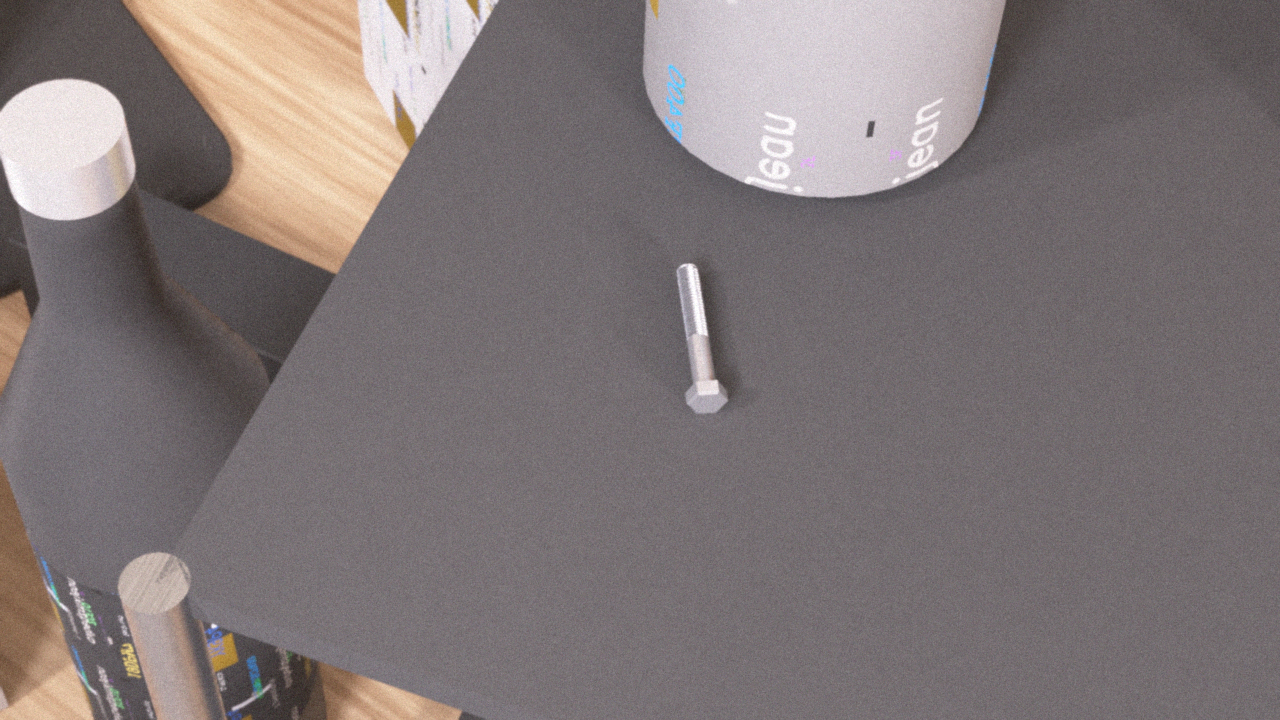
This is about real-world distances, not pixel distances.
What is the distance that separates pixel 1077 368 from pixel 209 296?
39.6 centimetres

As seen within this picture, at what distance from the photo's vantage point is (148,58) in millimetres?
933

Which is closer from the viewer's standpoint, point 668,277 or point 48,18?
point 668,277

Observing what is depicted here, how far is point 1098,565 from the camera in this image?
0.45 meters

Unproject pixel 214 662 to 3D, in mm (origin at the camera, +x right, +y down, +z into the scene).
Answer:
(-127, 90, 647)

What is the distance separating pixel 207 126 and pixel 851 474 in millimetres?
517

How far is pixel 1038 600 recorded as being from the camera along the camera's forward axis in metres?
0.44

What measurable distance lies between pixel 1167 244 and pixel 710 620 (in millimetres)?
149

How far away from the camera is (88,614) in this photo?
2.050 ft

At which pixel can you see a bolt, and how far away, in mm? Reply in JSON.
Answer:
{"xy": [698, 345], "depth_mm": 473}

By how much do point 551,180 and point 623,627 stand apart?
122mm

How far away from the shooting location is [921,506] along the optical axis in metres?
0.46

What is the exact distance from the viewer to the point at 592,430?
0.47m

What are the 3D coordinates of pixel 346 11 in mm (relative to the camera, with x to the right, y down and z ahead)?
(-131, -156, 968)

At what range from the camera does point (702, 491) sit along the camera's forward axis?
1.501 ft

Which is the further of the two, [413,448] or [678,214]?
[678,214]

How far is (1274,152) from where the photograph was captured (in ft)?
1.71

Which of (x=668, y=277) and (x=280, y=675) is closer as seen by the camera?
(x=668, y=277)
